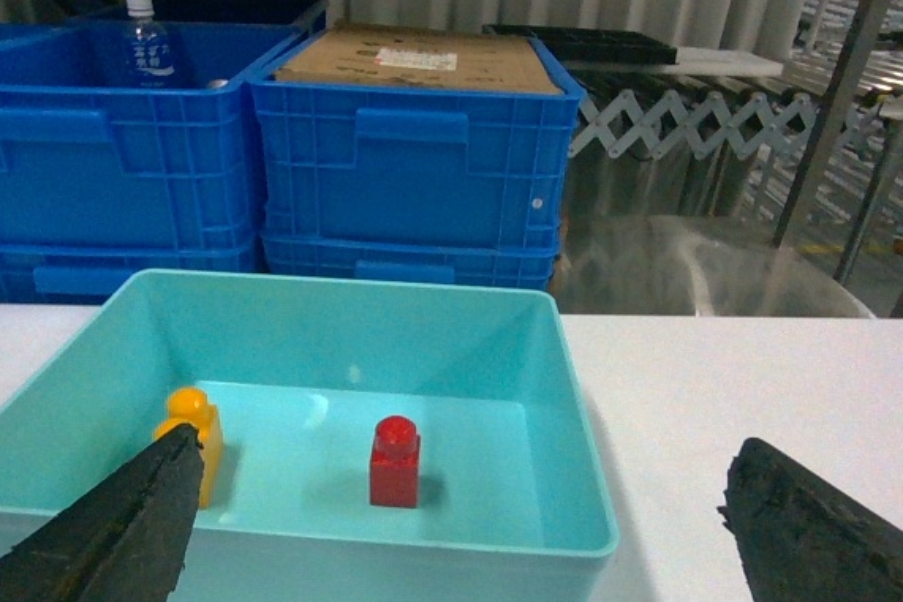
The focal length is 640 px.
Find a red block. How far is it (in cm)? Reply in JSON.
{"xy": [397, 462], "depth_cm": 38.9}
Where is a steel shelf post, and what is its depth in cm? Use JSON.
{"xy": [827, 119], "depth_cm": 100.7}
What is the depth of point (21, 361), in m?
0.541
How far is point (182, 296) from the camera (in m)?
0.482
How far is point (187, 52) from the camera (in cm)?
87.5
